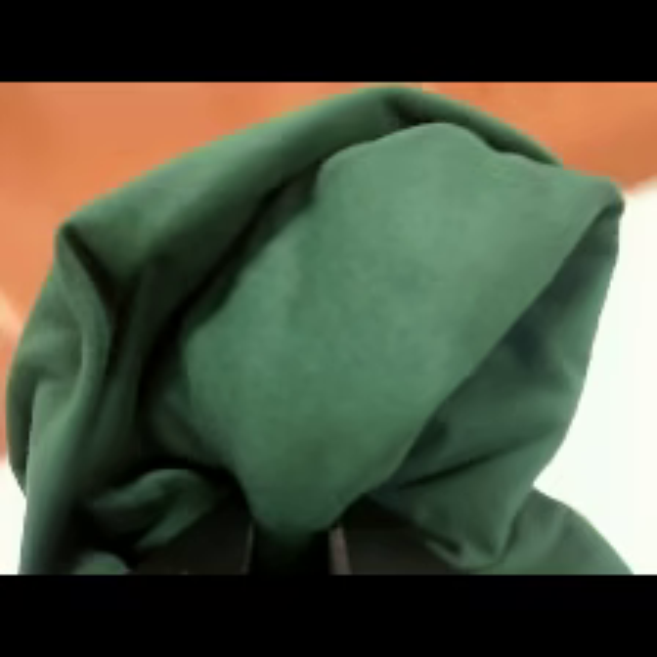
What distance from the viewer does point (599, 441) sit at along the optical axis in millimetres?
448

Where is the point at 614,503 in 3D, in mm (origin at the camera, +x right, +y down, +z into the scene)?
(209, 88, 429)

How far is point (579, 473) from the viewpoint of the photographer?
440 mm

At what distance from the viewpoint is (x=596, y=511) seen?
0.426 metres

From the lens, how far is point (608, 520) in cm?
42.3

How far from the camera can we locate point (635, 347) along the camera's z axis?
47.0cm

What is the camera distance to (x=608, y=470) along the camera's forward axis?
439 millimetres

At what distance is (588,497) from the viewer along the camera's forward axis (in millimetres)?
432

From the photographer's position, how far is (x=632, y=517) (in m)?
0.422

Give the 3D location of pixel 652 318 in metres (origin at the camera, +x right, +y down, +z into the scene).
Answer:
(0.260, -0.033, 0.477)

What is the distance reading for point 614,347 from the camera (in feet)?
1.553
